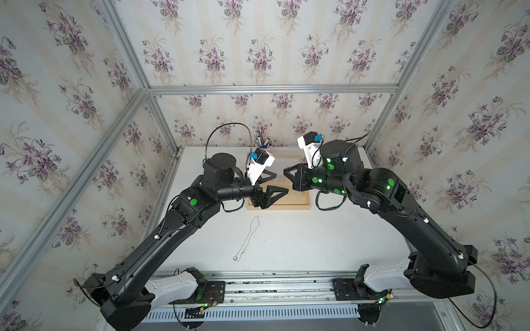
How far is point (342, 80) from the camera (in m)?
0.972
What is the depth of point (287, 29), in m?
0.810
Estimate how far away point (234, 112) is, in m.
1.084
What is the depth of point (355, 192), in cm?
39.9
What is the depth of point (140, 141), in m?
0.946
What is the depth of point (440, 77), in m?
0.775
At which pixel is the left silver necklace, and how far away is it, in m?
(254, 223), 0.923 m
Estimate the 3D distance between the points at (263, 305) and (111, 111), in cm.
91.0
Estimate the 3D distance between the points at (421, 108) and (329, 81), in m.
0.410
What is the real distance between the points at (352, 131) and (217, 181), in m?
1.006
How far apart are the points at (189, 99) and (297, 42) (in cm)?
57.5
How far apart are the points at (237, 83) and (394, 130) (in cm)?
83.2
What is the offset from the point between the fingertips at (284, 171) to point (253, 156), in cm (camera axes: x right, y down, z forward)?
-8.5, -4.0, -9.4
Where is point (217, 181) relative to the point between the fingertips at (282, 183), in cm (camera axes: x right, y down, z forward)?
-15.9, -1.7, -13.3
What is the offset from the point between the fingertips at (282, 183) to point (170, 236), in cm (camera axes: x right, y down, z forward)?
-24.4, 9.2, -17.8
